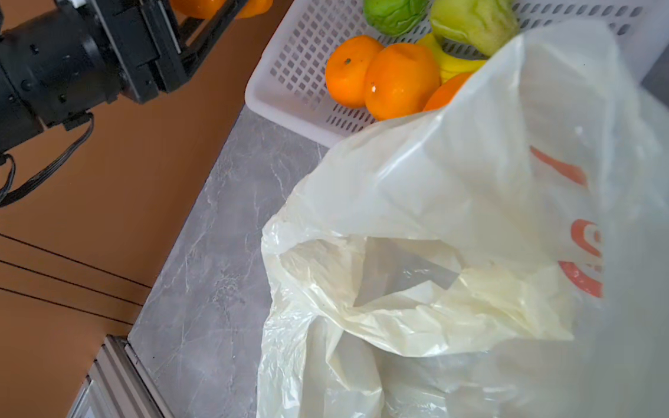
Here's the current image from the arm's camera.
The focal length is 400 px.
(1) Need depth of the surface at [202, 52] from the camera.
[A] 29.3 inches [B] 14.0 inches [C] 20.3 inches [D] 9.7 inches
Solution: [D]
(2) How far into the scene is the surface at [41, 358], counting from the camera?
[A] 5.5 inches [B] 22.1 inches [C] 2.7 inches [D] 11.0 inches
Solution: [B]
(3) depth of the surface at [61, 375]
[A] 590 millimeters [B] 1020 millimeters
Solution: [A]
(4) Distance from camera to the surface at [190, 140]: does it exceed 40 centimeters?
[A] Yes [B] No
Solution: [A]
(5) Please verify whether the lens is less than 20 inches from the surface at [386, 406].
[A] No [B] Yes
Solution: [B]
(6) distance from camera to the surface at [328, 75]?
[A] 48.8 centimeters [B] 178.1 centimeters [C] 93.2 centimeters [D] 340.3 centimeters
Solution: [A]
